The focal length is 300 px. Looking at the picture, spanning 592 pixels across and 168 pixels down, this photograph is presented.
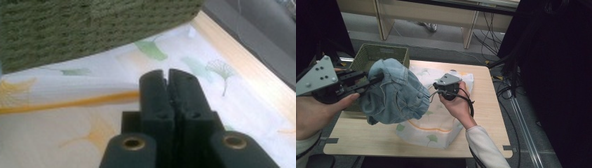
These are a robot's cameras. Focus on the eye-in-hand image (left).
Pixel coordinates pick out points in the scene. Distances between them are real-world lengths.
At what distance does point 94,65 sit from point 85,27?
0.058 meters

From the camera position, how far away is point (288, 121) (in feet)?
1.350

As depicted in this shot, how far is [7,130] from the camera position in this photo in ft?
0.923

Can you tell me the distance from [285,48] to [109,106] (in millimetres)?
1614

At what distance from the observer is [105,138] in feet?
1.018

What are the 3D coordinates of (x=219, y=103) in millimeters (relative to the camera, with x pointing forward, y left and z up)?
(390, -92, -25)

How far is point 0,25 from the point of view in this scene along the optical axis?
0.242 m

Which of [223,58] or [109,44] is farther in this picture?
[223,58]

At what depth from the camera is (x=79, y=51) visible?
1.122 feet

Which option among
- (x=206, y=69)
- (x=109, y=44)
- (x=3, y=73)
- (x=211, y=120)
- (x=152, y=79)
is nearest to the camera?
(x=211, y=120)

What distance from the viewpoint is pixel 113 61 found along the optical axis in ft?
1.230

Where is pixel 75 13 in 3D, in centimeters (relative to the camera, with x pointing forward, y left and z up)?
(29.1, 7.2, 7.0)

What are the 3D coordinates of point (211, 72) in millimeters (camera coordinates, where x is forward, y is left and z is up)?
(423, -89, 17)

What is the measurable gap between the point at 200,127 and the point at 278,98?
395mm

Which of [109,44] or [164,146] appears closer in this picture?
[164,146]

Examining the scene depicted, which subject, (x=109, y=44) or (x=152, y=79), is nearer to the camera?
(x=152, y=79)

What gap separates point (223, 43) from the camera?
1.558 feet

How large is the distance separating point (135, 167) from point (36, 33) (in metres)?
0.245

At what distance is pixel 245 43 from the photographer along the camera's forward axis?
5.288 ft

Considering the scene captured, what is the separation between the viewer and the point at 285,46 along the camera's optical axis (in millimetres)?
1727

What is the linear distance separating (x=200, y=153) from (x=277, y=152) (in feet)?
1.079

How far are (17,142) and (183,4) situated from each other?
0.286m

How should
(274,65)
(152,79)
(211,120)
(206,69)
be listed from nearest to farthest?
(211,120) → (152,79) → (206,69) → (274,65)
